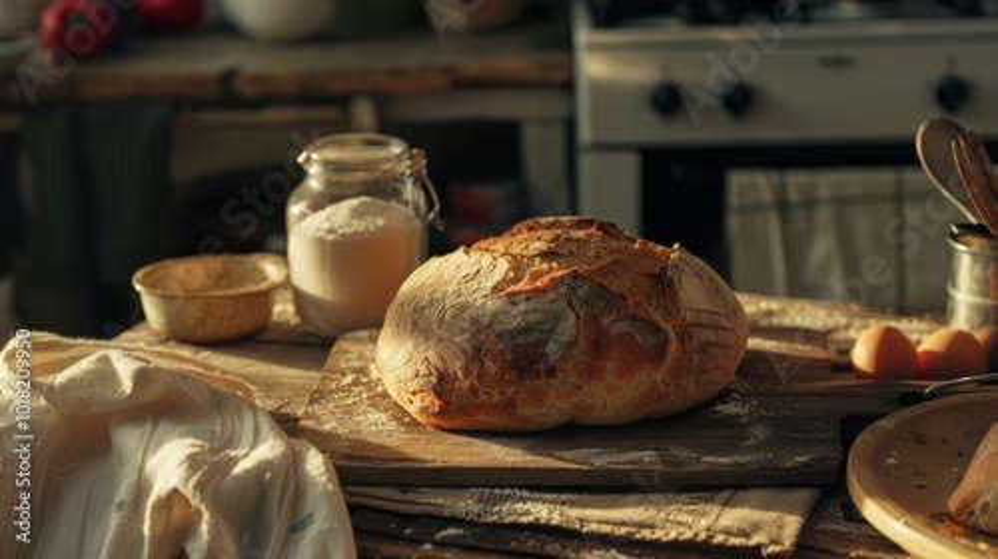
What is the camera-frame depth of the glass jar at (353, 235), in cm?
172.2
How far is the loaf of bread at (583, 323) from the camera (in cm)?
140.1
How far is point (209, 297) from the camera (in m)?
1.714
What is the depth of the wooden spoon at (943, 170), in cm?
156.2
